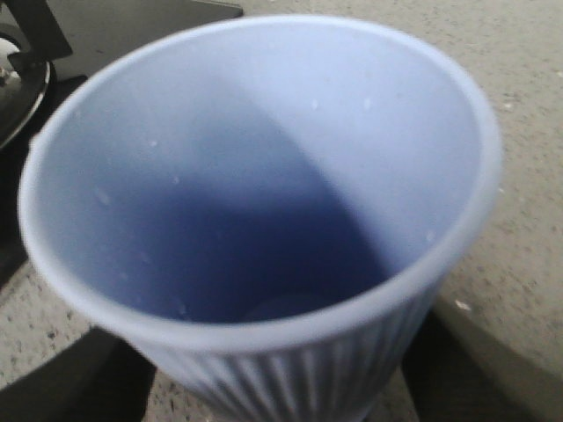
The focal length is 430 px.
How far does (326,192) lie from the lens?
0.123 meters

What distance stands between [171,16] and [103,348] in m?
0.282

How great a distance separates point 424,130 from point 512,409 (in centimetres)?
4.9

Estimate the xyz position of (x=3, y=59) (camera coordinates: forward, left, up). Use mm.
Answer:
(278, 181, 91)

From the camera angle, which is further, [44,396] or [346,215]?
[346,215]

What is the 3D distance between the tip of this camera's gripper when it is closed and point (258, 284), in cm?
3.7

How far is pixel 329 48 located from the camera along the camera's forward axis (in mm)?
94

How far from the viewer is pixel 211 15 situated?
306mm

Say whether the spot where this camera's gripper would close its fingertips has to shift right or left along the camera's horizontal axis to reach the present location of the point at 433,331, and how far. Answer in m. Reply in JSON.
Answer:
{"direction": "right", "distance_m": 0.032}

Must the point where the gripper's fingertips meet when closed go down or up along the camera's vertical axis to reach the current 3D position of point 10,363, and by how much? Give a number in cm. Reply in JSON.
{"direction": "down", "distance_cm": 3.1}

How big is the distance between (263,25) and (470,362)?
8.1 centimetres

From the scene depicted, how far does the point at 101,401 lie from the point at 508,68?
0.254 m

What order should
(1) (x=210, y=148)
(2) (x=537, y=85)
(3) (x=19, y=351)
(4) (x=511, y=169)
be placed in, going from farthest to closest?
(2) (x=537, y=85), (4) (x=511, y=169), (3) (x=19, y=351), (1) (x=210, y=148)

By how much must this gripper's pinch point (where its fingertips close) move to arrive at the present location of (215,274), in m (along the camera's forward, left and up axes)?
(0.017, 0.022, 0.009)

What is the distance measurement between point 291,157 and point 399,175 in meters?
0.032

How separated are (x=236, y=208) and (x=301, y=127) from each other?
0.110 ft

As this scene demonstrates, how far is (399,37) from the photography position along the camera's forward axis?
8.3cm

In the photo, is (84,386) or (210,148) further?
(210,148)

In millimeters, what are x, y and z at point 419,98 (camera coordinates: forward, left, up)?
(83, -26, 20)

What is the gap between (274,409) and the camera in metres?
0.076

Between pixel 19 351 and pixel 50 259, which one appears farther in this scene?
pixel 19 351

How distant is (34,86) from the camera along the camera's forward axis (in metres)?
0.262

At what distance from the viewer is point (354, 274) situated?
0.454 feet

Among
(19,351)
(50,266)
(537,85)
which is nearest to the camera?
(50,266)

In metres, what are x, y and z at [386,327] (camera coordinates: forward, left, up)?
(0.061, -0.014, -0.018)

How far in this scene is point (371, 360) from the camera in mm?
70

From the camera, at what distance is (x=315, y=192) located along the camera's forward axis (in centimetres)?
12.6
